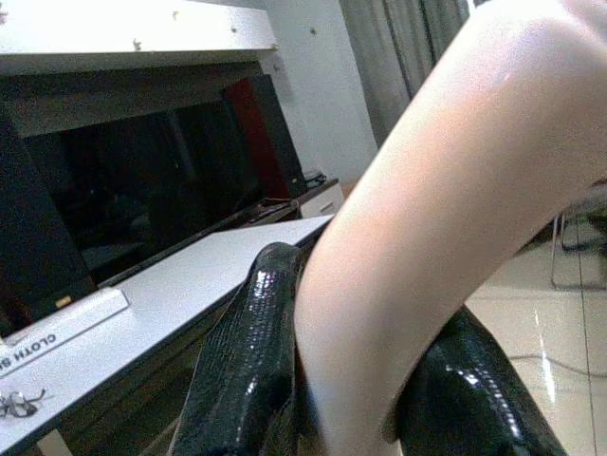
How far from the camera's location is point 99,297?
41.89 inches

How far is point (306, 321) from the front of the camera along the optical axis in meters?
0.06

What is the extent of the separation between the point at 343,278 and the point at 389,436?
1.32 inches

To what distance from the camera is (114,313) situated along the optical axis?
1.04 meters

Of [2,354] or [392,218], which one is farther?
[2,354]

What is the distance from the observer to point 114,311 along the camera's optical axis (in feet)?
3.42

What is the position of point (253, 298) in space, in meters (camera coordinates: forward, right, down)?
(0.063, -0.008, 0.012)

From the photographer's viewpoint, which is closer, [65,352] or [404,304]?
[404,304]

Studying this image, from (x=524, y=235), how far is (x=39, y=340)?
3.675 ft

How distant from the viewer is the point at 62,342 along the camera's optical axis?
0.93 metres

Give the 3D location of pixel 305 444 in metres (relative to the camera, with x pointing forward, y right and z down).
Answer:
(0.065, 0.000, 0.038)

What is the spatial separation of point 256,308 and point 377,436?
0.101 ft

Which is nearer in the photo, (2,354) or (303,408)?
(303,408)

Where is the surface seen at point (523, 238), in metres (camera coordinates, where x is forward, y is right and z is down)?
(0.061, 0.035, 0.003)

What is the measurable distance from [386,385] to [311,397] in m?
0.01

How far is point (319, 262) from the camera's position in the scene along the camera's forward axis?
64 millimetres

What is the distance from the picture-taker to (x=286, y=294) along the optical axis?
2.57 inches

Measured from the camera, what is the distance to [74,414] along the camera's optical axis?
2.123 ft

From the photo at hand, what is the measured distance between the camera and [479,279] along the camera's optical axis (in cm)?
6.0
